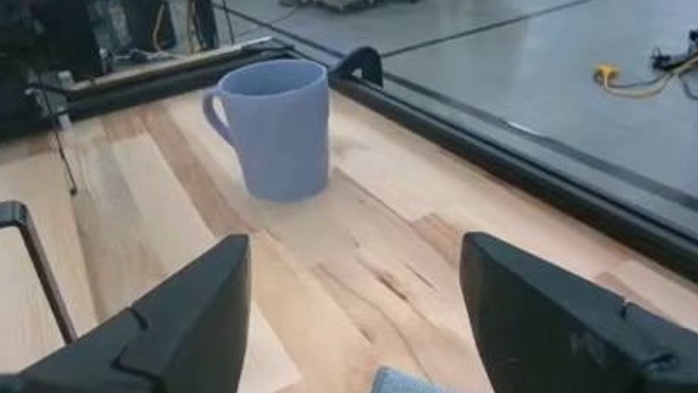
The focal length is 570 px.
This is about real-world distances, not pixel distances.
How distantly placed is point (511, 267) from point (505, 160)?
40.9cm

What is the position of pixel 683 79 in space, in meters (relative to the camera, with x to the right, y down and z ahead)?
(1.721, -0.609, 3.044)

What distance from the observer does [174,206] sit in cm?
48.6

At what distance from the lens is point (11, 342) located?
0.349 meters

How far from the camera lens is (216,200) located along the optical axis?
1.608 feet

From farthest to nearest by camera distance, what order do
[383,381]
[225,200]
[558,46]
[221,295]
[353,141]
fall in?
[558,46] → [353,141] → [225,200] → [383,381] → [221,295]

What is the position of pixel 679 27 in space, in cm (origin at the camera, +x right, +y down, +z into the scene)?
(213.0, -110.0, 377.5)

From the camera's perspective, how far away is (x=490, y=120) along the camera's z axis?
9.288ft

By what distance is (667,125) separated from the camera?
2.634 m

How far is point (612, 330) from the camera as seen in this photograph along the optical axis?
0.069 metres

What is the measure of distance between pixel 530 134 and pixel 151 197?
2399mm

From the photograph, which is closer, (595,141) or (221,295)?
(221,295)

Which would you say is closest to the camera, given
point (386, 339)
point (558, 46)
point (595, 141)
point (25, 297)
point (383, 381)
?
point (383, 381)

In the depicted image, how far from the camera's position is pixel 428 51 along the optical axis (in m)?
3.802

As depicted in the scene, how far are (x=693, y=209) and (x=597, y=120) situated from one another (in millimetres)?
790

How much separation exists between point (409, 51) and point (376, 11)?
1.122m

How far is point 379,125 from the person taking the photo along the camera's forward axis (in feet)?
1.964

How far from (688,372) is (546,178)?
410 millimetres

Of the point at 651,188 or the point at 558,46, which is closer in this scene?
the point at 651,188

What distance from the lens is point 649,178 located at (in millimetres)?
2270

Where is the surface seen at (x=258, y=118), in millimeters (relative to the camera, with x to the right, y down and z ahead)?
(-70, -60, 432)

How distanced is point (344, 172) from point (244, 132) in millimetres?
110

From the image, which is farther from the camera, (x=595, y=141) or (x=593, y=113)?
(x=593, y=113)
